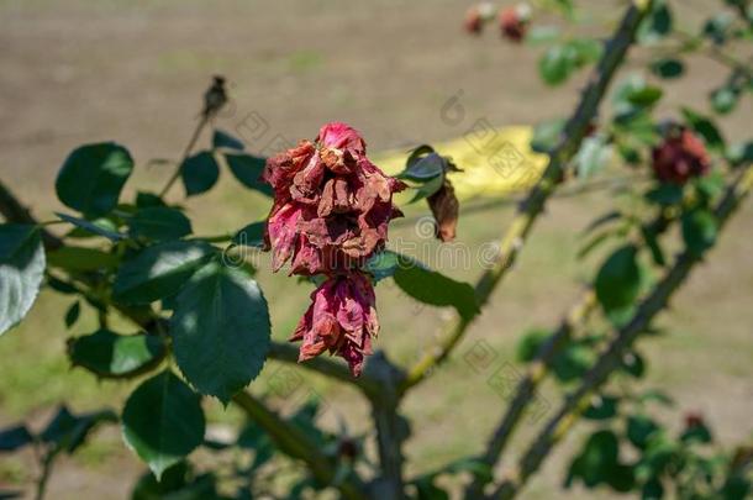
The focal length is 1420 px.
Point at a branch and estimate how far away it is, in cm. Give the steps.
Position in the image: (544, 366)
Edges: (468, 494), (661, 210)
Size in the image = sqrt((661 - 468)**2 + (494 - 210)**2) = 343 px
Actual size ~ 22.4 cm
Depth = focal length * actual size / size in the image = 1420 * 22.4 / 343 = 92.7 cm
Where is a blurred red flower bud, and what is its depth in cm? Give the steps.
Position in the image: (680, 157)
Edges: (654, 172), (703, 143)
Size in the image = sqrt((703 - 654)**2 + (172 - 143)**2) = 57 px
Actual size ~ 3.7 cm
Depth = focal length * actual size / size in the image = 1420 * 3.7 / 57 = 92.2 cm
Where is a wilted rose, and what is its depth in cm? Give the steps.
Position in the image: (331, 235)
Edges: (324, 126), (353, 373)
Size in the image = sqrt((353 - 324)**2 + (373 - 126)**2) = 249 px
Actual size ~ 10.1 cm
Depth = focal length * actual size / size in the image = 1420 * 10.1 / 249 = 57.6 cm
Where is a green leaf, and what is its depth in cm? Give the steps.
Position in the image: (220, 331)
Edges: (220, 399), (221, 266)
Size in the image = sqrt((221 - 220)**2 + (399 - 266)**2) = 133 px
Actual size ~ 5.6 cm
Depth = focal length * actual size / size in the image = 1420 * 5.6 / 133 = 59.8 cm
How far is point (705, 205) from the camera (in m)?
0.975
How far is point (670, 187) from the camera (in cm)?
94.2
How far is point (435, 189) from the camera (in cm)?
63.0
